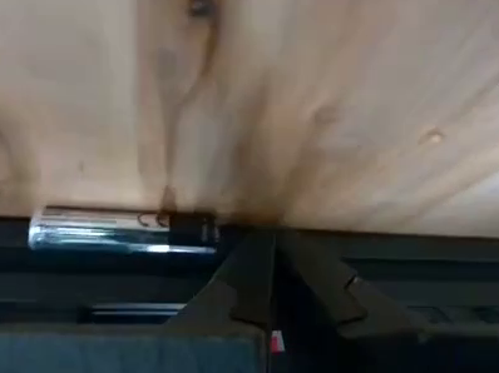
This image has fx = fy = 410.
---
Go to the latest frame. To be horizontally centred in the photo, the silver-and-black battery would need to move right.
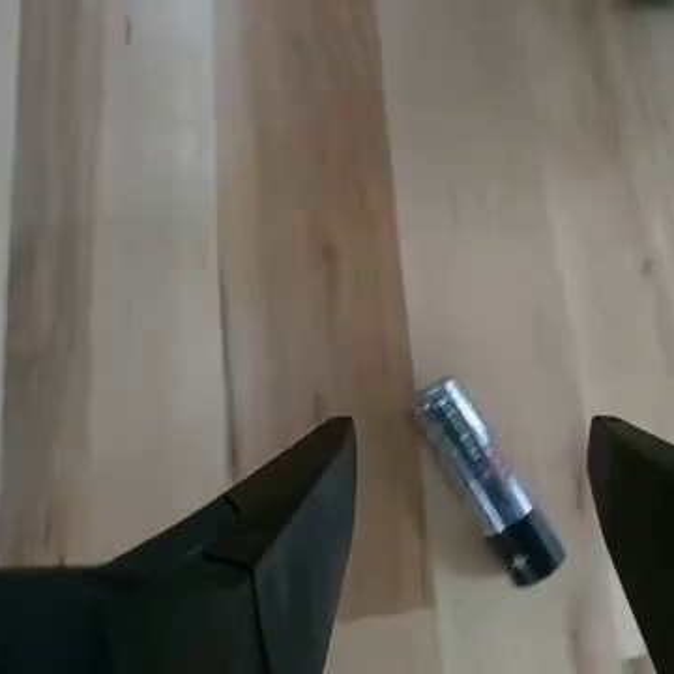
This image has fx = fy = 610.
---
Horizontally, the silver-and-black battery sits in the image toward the right.
